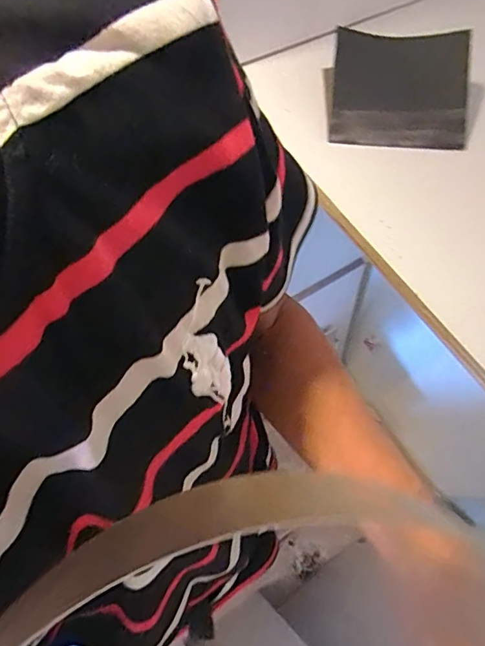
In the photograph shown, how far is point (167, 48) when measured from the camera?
18.0 cm

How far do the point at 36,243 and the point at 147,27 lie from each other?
0.305 ft

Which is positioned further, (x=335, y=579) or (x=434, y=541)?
(x=335, y=579)

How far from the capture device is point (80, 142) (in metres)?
0.16

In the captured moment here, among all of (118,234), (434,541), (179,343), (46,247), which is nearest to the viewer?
(46,247)

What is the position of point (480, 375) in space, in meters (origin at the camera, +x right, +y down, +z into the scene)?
(0.191, 0.041, 0.388)

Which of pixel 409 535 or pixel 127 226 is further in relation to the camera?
pixel 409 535

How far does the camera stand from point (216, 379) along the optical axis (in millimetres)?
239

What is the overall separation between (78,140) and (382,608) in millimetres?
1211

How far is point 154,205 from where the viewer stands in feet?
0.61

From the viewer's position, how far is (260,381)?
0.36m

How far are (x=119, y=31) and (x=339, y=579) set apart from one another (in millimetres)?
1273

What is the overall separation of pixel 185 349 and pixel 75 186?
86mm

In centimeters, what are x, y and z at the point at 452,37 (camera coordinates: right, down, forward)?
(20.4, -27.7, 44.9)

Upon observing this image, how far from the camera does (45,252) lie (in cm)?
15.1

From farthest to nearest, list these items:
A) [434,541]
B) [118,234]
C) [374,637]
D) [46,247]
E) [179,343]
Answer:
[374,637] → [434,541] → [179,343] → [118,234] → [46,247]

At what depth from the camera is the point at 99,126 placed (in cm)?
16.2

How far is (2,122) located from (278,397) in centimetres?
25.4

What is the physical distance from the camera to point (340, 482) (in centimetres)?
30.2

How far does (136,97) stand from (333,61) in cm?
40.6

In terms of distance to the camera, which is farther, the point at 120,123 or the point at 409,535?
the point at 409,535

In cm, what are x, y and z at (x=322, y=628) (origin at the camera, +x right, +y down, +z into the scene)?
(18.5, 69.7, 115.7)

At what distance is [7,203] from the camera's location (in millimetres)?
141
